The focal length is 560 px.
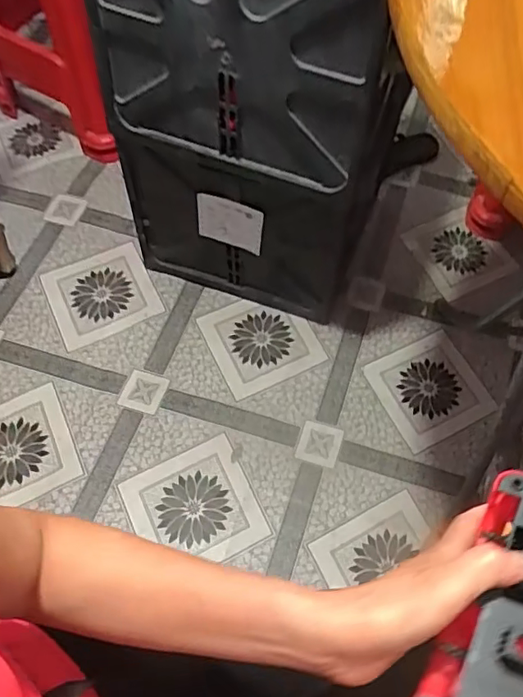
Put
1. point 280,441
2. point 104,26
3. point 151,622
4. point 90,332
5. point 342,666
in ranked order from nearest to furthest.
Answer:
point 342,666, point 151,622, point 104,26, point 280,441, point 90,332

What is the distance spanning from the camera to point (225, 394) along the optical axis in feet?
3.68

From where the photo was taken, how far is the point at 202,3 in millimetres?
833

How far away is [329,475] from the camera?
3.286 ft

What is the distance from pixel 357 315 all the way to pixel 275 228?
0.28 meters

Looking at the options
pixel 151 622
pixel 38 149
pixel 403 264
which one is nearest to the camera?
pixel 151 622

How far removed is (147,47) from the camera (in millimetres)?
940

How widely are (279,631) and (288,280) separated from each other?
0.96 m

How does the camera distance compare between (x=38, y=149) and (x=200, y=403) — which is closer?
(x=200, y=403)

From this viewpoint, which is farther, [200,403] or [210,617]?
[200,403]

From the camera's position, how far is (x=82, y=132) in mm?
1564

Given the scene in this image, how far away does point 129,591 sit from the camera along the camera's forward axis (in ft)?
1.01

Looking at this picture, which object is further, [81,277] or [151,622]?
[81,277]

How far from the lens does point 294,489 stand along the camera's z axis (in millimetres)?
995

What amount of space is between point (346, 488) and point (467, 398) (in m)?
0.34

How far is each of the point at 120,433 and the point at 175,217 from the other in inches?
17.19

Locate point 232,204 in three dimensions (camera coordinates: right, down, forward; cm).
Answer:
(-4.7, -23.2, 107.9)

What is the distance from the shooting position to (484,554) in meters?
0.26

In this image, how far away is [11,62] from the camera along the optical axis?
150.1 centimetres

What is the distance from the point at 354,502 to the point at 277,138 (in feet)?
1.99

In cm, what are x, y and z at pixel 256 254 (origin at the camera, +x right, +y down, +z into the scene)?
(-0.4, -16.0, 115.8)

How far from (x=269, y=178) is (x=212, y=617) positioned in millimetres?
796

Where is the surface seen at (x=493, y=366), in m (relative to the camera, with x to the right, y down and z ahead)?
(0.491, 0.056, 1.171)
